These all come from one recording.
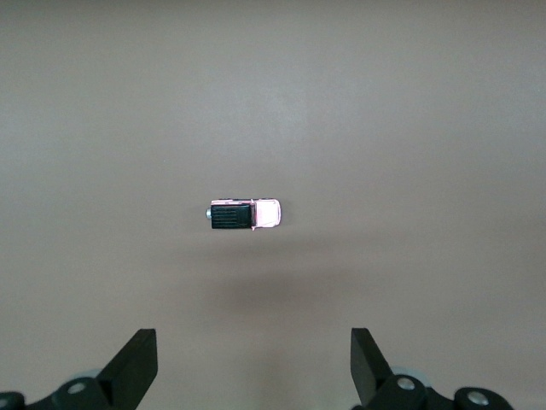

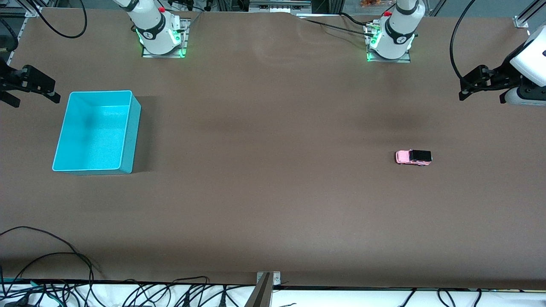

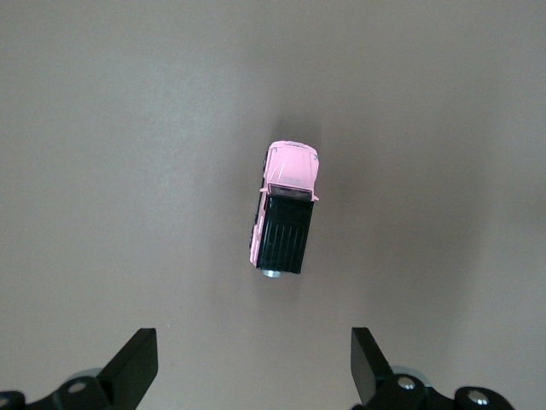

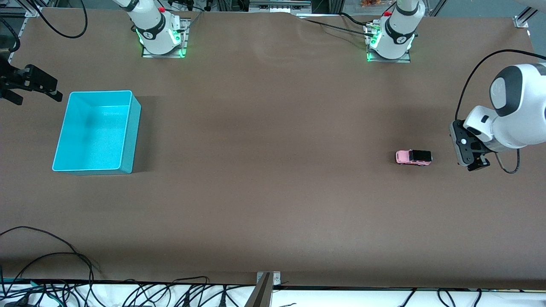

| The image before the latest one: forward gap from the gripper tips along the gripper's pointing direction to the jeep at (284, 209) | 14.0 centimeters |
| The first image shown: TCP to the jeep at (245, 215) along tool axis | 42.0 centimeters |
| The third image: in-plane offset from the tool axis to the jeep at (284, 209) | 1.8 centimeters to the right and 4.9 centimeters up |
